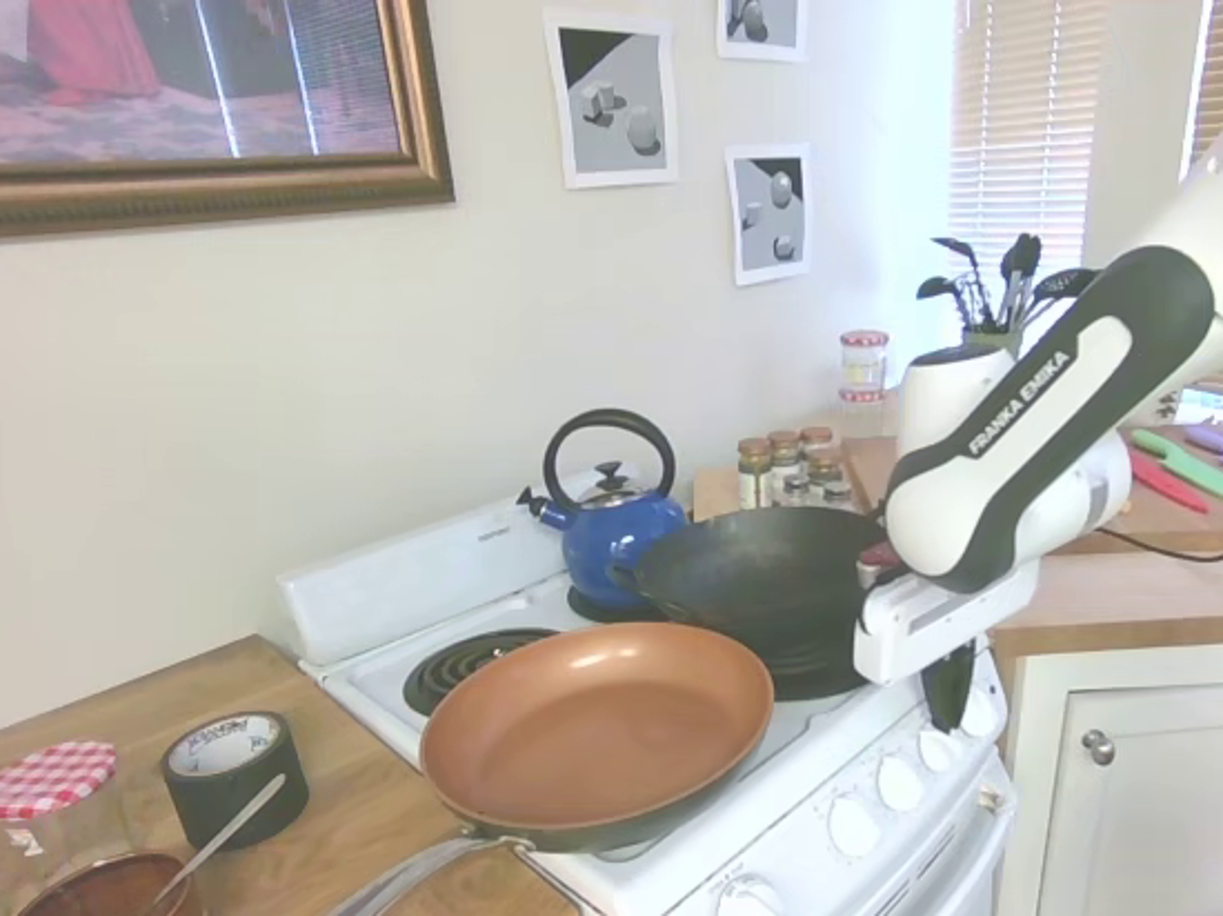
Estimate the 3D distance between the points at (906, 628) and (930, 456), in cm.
19.1
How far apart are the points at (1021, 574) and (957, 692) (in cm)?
11.9
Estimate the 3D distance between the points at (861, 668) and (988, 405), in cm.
27.7
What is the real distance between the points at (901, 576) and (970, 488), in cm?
17.7
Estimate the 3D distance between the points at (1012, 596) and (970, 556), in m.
0.257
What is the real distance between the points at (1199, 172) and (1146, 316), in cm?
7.7
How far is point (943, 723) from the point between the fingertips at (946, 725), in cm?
1.4
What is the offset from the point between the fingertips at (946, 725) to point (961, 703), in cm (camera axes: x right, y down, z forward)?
0.9, -2.4, -1.7
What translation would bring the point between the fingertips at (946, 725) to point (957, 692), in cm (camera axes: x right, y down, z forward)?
0.3, -3.5, -2.5
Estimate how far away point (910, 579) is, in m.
0.699
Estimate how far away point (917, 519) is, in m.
0.554
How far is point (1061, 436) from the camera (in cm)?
47.1
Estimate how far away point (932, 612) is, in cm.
71.0
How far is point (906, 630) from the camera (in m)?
0.696
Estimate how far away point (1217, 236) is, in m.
0.409
